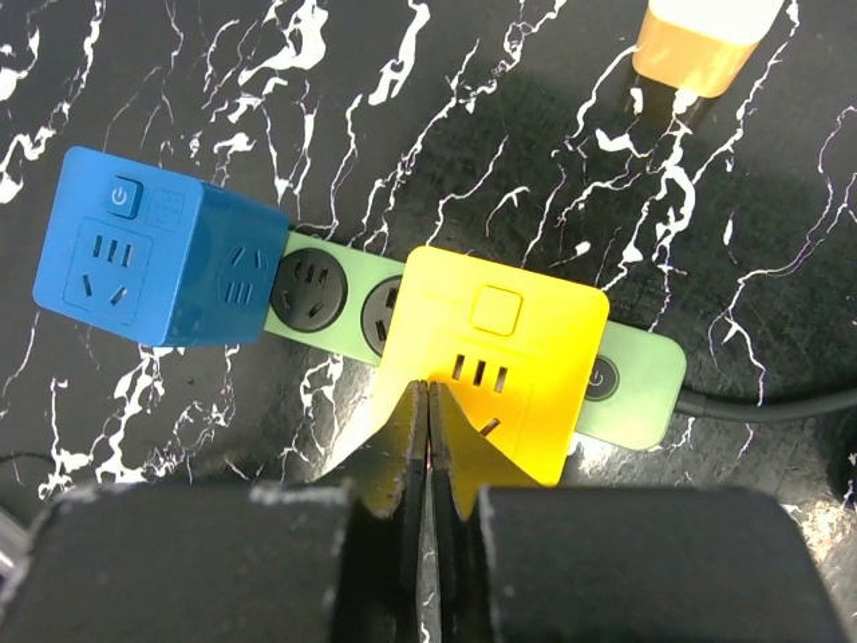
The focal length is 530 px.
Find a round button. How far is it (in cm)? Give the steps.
Location: (603, 387)
Edges: (598, 401), (609, 361)
Apparent size = sqrt((609 - 598)**2 + (401 - 361)**2) = 41 px
True size ~ 1.6 cm
Depth = focal length * true size / apparent size = 530 * 1.6 / 41 = 20.7 cm
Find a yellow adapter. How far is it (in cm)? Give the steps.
Location: (506, 335)
Edges: (387, 337), (584, 390)
Apparent size = sqrt((584 - 387)**2 + (390 - 337)**2) = 204 px
True size ~ 5.7 cm
Depth = focal length * true size / apparent size = 530 * 5.7 / 204 = 14.8 cm
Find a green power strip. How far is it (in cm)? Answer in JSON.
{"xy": [638, 374], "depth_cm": 19.8}
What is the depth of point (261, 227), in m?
0.208
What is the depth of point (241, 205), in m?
0.192
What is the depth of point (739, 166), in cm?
21.8
